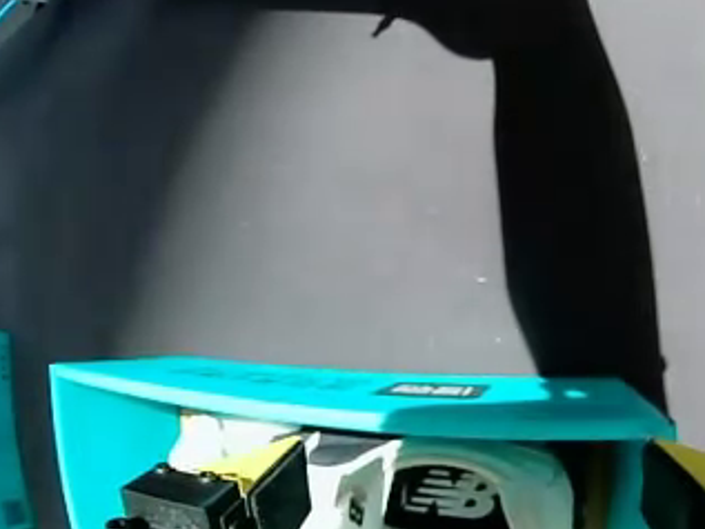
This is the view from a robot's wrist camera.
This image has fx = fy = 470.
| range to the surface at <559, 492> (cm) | 19.7 |
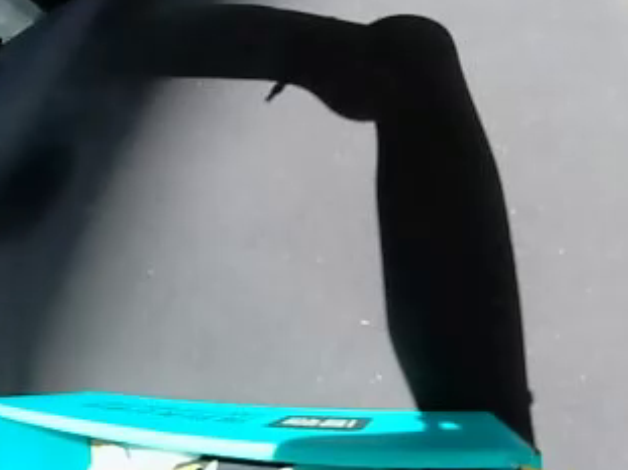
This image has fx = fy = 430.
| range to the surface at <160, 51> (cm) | 46.5 |
